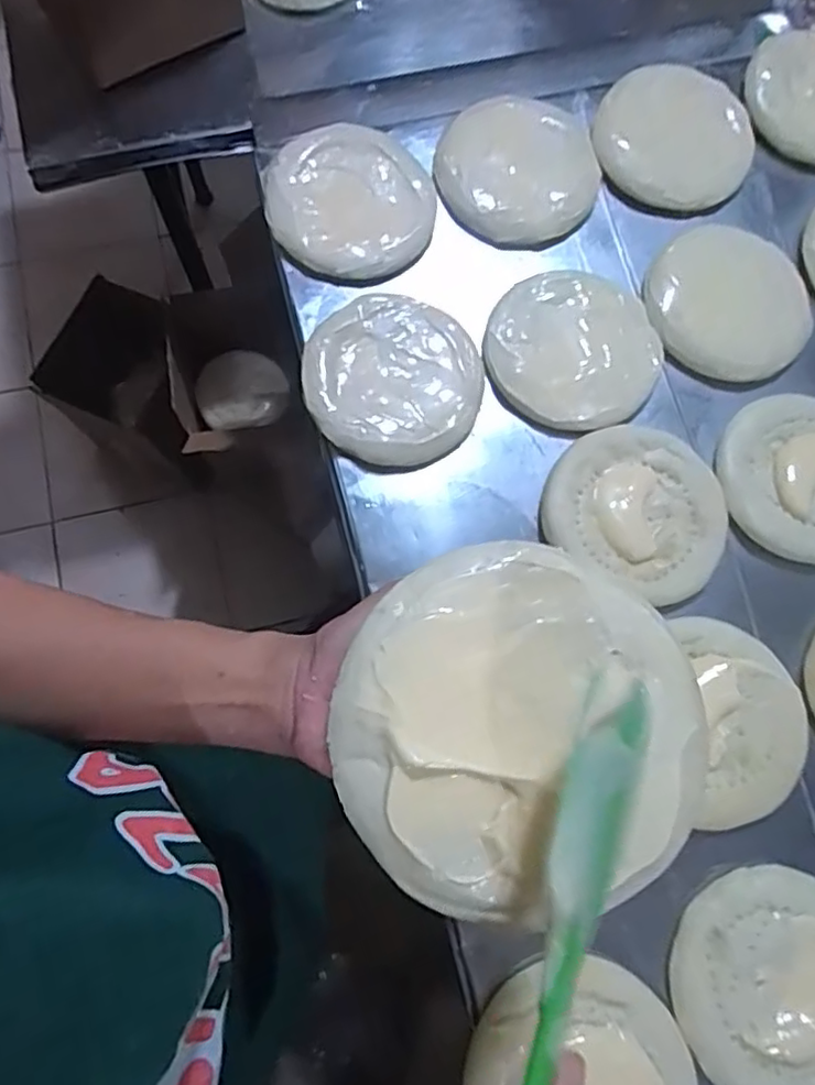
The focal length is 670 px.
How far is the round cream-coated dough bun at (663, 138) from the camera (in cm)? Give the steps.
Edges: (590, 136), (754, 137)
Real span ≈ 15.2 cm
Apparent span = sqrt((754 - 590)^2 + (137 - 136)^2) = 164 px
Distance = focal length * real span / apparent span = 670 * 15.2 / 164 = 62.1 cm
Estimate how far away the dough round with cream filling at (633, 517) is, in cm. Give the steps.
Edges: (557, 461), (721, 559)
Real span ≈ 15.5 cm
Apparent span = sqrt((721 - 557)^2 + (559 - 461)^2) = 191 px
Distance = focal length * real span / apparent span = 670 * 15.5 / 191 = 54.4 cm
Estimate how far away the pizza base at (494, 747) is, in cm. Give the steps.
Edges: (516, 540), (518, 926)
Real span ≈ 15.3 cm
Apparent span = sqrt((518 - 516)^2 + (926 - 540)^2) = 386 px
Distance = focal length * real span / apparent span = 670 * 15.3 / 386 = 26.6 cm
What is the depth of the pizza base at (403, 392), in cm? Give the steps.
Edges: (300, 379), (485, 380)
Real span ≈ 15.3 cm
Apparent span = sqrt((485 - 300)^2 + (380 - 379)^2) = 185 px
Distance = focal length * real span / apparent span = 670 * 15.3 / 185 = 55.4 cm
